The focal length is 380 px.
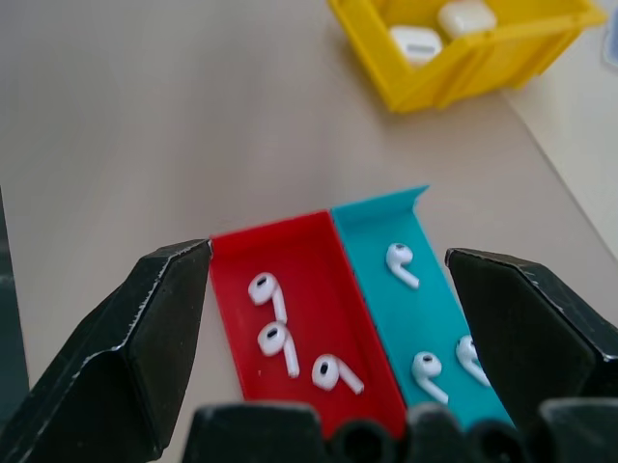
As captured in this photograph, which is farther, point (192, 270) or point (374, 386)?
point (374, 386)

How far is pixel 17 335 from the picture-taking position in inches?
7.30

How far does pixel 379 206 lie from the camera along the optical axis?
24.3 cm

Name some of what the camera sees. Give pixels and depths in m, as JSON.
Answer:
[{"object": "teal tray", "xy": [386, 207], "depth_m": 0.248}, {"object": "bin", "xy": [484, 68], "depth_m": 0.276}, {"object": "red tray", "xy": [231, 281], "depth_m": 0.222}]

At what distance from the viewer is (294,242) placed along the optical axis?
23.5 centimetres

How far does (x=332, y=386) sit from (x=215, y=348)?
6.6cm

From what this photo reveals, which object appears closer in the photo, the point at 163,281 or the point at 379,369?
the point at 163,281

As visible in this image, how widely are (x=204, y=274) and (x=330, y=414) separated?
14.5cm

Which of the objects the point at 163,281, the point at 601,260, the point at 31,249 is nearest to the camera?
the point at 163,281

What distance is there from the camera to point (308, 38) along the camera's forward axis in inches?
12.14

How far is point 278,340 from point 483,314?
14.1 cm

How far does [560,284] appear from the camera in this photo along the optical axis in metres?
0.070

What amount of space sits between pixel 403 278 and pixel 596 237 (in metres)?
0.165

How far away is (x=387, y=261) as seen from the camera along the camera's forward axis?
0.803ft

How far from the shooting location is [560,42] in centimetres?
28.5

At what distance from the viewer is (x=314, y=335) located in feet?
0.718

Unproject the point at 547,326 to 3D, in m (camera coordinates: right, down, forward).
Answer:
(0.042, 0.016, 0.065)

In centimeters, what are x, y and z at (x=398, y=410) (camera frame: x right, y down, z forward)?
(4.9, 9.4, 19.8)
